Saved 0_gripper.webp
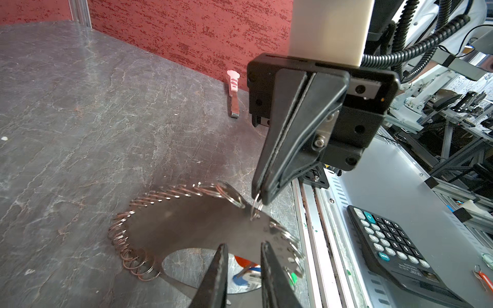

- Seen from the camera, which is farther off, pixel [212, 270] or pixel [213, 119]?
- Pixel [213, 119].
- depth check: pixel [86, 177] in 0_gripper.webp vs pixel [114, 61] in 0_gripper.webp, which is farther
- Pixel [114, 61] in 0_gripper.webp.
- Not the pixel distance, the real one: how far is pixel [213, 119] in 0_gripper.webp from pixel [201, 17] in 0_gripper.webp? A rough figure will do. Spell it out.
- Thirty-six centimetres.
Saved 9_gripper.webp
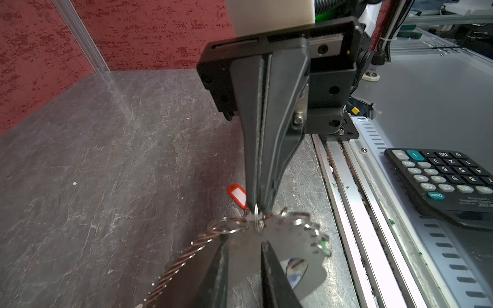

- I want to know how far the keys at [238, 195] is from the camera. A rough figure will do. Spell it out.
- Twenty-seven centimetres.
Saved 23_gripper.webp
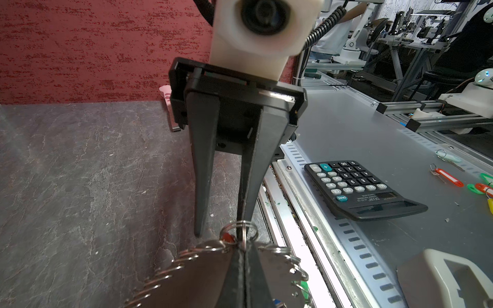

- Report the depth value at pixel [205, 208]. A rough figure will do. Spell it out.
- Ten centimetres.
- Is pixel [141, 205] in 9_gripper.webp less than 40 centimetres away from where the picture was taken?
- Yes.
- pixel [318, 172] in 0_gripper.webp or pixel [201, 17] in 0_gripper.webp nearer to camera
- Pixel [318, 172] in 0_gripper.webp.
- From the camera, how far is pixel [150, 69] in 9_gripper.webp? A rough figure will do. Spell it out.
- Sixty-eight centimetres.
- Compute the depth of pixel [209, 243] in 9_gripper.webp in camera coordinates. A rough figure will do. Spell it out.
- Ten centimetres.
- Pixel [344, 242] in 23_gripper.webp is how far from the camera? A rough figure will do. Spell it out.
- Twenty-four centimetres.
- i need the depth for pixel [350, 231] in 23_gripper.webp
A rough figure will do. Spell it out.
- Twenty-six centimetres.
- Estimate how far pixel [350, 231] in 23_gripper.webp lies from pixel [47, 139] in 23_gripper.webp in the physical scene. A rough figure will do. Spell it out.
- Sixty-three centimetres.
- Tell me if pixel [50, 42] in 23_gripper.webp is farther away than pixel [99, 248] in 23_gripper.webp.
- Yes.
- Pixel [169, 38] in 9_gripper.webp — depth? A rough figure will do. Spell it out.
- Sixty-one centimetres.
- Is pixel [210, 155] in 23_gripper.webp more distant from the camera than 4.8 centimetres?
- Yes.
